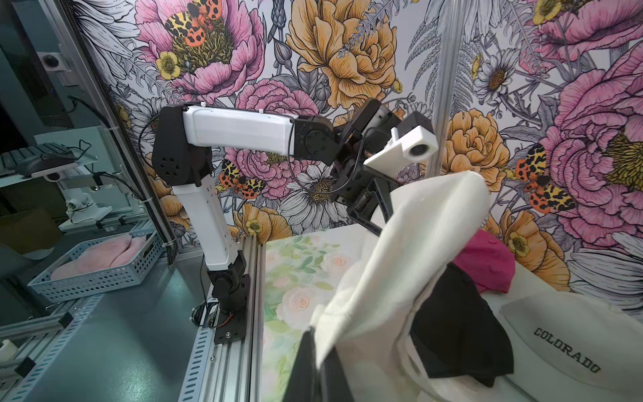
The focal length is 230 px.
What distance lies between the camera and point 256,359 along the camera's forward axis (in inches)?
18.51

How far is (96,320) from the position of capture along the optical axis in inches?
23.50

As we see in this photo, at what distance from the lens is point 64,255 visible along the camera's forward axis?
726 mm

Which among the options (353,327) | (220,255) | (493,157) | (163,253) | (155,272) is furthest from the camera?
(163,253)

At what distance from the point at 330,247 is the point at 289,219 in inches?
8.09

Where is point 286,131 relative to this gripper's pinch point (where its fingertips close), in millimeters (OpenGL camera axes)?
(-47, 167, -265)

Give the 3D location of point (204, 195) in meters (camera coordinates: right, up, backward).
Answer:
(-0.211, 0.026, -0.425)

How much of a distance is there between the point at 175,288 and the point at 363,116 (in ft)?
2.21

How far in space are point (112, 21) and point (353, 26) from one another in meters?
0.62

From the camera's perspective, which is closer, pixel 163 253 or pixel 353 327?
pixel 353 327

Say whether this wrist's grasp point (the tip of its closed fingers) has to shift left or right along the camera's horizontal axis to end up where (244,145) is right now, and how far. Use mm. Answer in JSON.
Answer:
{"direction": "left", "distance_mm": 119}

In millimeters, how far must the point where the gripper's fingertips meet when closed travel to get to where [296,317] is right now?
486

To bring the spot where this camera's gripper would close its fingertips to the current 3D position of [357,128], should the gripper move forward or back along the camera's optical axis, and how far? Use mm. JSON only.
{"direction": "forward", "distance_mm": 257}

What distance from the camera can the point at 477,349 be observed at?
0.37 m

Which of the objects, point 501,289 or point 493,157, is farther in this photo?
point 493,157

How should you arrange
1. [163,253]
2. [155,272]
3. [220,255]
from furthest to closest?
[163,253]
[155,272]
[220,255]

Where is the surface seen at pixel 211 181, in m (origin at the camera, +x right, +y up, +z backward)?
(-0.206, 0.052, -0.447)

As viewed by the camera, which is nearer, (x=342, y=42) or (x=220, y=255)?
(x=220, y=255)

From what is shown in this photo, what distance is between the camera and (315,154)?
367mm

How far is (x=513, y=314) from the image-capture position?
1.521 feet

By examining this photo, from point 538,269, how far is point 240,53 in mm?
957

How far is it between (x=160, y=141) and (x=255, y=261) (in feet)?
1.46

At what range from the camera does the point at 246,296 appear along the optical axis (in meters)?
0.60

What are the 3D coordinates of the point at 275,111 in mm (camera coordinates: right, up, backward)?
(-123, 284, -693)

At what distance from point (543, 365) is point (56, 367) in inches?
39.06

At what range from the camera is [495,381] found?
0.40m

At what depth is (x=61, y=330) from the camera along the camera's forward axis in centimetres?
58.3
